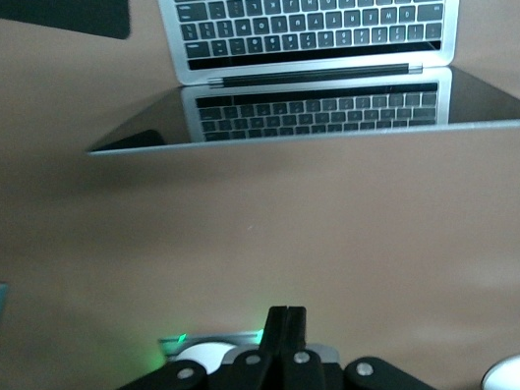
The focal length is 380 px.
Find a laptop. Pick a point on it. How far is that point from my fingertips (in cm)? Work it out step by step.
Where the fingertips would meet: at (287, 328), depth ≈ 16.4 cm
Laptop: at (296, 40), depth ≈ 40.0 cm
Forward = object depth − fingertip depth = 40.0 − 16.4 = 23.6 cm
Right of the fingertips ≈ -0.6 cm
Down from the fingertips ≈ -21.4 cm
Straight-line distance = √(forward² + right² + down²) = √(23.6² + (-0.6)² + (-21.4)²) = 31.9 cm
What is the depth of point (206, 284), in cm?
57.6
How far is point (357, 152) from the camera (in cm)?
47.0
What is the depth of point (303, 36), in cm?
39.8
